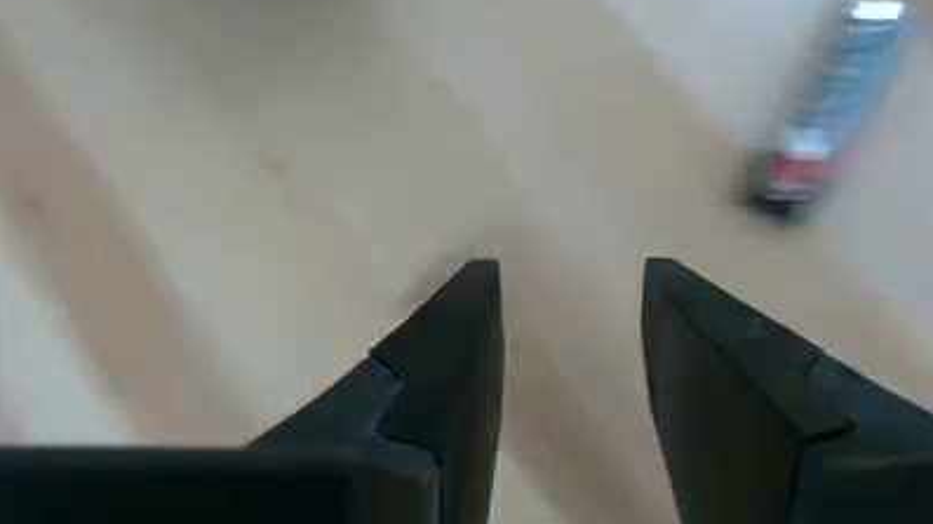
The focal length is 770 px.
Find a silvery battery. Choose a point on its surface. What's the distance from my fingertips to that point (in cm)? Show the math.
Where the fingertips would meet: pixel (567, 299), depth: about 10.9 cm
Silvery battery: pixel (823, 109), depth: about 16.3 cm
Forward = object depth - fingertip depth = 16.3 - 10.9 = 5.4 cm
Right of the fingertips: about 6.0 cm
Down from the fingertips: about -3.1 cm
Distance = sqrt(forward^2 + right^2 + down^2) = sqrt(5.4^2 + 6.0^2 + (-3.1)^2) = 8.6 cm
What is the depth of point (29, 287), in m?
0.230
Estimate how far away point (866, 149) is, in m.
0.161
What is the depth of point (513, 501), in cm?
18.4
